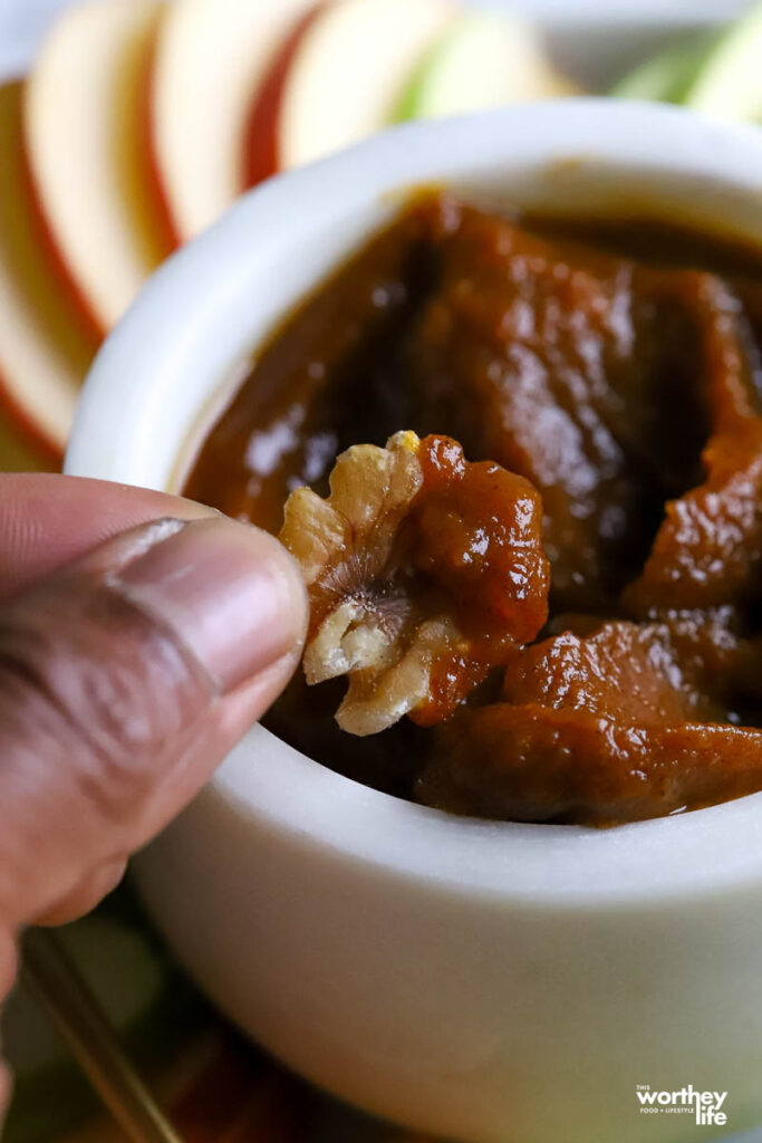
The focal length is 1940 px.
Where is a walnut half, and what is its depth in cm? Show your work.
Pixel: (415, 576)
Opposite edges: (381, 729), (446, 439)
Apparent span = √((446 − 381)² + (729 − 439)²) = 297 px
Actual span ≈ 2.7 cm
Depth = focal length × actual span / apparent span = 1940 × 2.7 / 297 = 17.6 cm
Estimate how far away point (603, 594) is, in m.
0.198
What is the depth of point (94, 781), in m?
0.152
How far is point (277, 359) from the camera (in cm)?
21.8
